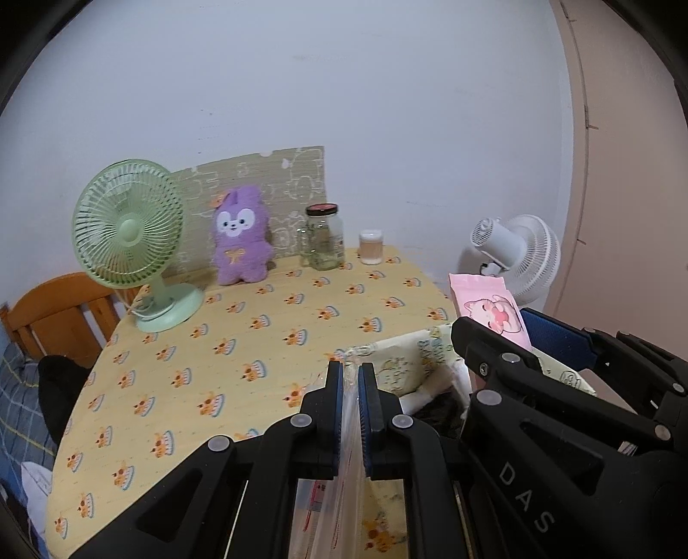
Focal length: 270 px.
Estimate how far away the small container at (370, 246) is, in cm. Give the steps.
Physical span: about 8.0 cm
Edge pixels: (370, 230), (370, 264)
Apparent span = 264 - 230 = 34 px
Depth = focal length * physical span / apparent span = 270 * 8.0 / 34 = 63.5 cm
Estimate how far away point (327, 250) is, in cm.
56.9
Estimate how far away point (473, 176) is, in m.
0.685
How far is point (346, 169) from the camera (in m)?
0.600
